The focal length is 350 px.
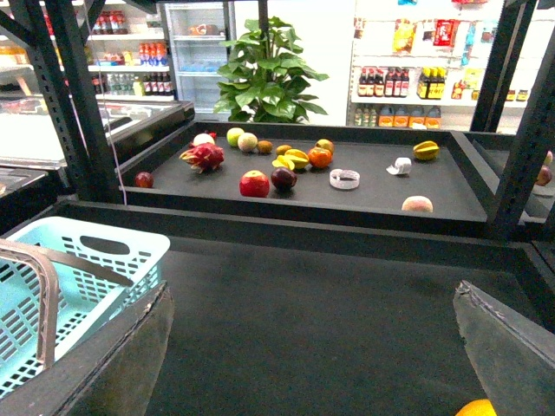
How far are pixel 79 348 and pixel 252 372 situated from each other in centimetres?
57.7

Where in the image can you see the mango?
(479,407)

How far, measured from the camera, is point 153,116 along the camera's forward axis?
1.443 metres

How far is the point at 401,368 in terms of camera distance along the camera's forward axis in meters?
0.587

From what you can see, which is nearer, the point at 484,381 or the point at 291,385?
the point at 484,381

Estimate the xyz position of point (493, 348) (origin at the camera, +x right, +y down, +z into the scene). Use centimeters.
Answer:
(5.2, 3.3, 8.2)

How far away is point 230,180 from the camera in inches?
47.88

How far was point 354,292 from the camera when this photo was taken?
739mm

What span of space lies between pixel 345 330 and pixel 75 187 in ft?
2.850

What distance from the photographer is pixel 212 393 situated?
0.559 metres

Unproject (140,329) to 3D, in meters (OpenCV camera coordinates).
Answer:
(-0.031, 0.027, 0.079)

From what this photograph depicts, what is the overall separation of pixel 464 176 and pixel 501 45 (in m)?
0.750

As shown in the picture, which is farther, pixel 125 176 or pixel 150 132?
pixel 150 132

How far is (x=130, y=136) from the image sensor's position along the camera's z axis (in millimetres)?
1251

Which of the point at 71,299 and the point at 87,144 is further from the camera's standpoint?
the point at 87,144

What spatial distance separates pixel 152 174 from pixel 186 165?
0.453 feet

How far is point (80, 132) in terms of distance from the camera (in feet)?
2.945

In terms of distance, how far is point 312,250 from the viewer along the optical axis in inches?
34.01
